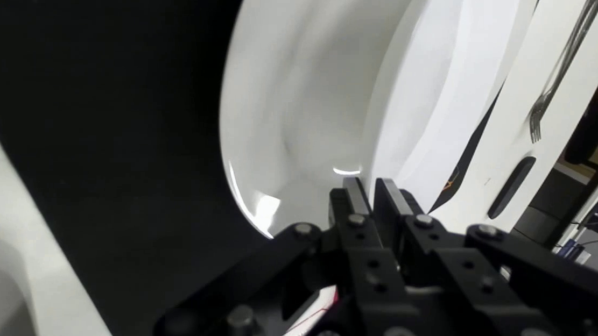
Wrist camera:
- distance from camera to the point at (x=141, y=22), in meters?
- 0.141m
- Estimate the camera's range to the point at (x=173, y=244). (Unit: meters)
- 0.215m
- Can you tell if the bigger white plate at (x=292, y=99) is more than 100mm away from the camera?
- Yes
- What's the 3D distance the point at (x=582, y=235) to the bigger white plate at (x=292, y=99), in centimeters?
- 296.5cm
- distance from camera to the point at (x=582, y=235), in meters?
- 2.491m
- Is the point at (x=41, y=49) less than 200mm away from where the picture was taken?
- Yes
